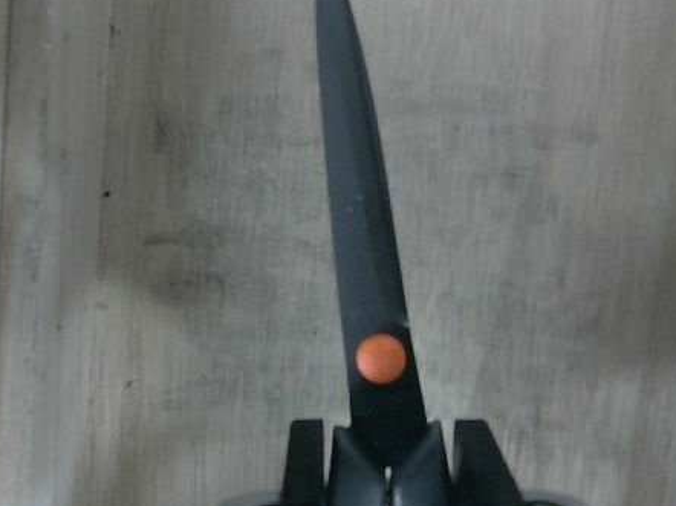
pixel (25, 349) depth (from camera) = 0.165 meters
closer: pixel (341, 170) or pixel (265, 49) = Pixel (341, 170)
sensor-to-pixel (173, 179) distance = 0.198 meters
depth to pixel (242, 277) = 0.199 meters
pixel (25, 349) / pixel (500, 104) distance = 0.136 meters
